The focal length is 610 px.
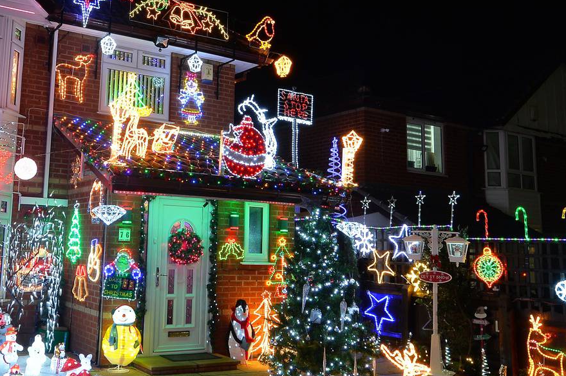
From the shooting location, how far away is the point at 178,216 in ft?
40.7

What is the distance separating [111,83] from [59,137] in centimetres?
180

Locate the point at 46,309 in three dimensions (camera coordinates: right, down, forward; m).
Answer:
(-4.75, 2.44, 11.87)

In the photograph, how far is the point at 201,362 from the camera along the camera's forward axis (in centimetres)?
1172

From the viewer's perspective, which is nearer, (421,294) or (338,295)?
(338,295)

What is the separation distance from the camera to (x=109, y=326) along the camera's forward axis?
36.8 feet

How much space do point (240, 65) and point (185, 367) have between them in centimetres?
742

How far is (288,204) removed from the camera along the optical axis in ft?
44.1

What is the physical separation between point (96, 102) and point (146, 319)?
475 centimetres

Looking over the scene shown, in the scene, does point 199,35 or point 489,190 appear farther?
point 489,190

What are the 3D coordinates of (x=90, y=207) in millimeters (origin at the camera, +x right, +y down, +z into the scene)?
(-3744, 387, 11478)

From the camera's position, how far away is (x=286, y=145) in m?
22.0

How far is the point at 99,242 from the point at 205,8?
20.9ft

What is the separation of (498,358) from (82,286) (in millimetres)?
7995

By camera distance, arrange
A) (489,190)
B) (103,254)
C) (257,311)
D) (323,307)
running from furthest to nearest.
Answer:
(489,190) → (257,311) → (103,254) → (323,307)

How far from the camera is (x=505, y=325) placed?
12.2 metres

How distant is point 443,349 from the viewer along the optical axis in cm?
1303

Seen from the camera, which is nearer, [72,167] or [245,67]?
[72,167]

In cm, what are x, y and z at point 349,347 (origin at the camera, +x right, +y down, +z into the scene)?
(70, 178, 720)

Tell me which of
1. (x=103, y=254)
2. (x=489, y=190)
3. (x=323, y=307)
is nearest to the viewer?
(x=323, y=307)

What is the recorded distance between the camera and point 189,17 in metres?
14.1

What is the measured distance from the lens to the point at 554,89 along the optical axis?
81.1 feet

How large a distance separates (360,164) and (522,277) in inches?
313
